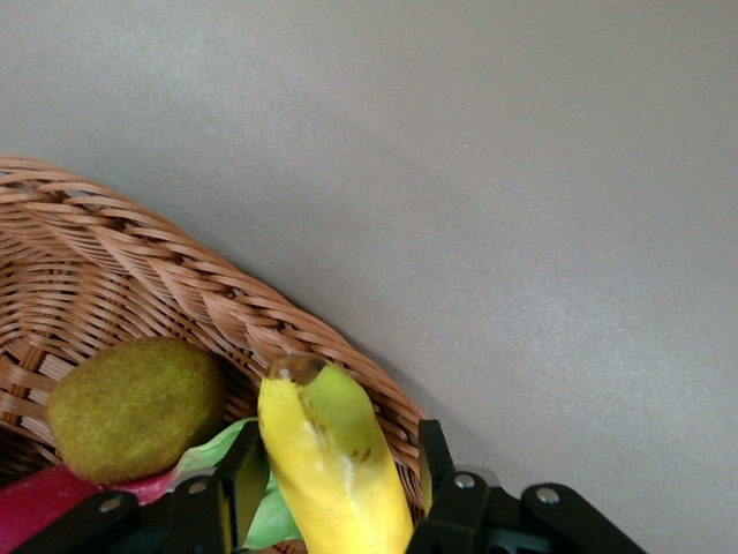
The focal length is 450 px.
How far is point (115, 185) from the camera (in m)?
0.23
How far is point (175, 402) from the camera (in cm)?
18.4
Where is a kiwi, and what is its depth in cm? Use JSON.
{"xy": [144, 401], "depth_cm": 18.0}
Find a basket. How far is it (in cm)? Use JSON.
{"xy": [98, 274], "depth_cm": 22.3}
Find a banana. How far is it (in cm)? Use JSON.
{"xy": [331, 462], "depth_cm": 13.8}
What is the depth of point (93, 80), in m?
0.23
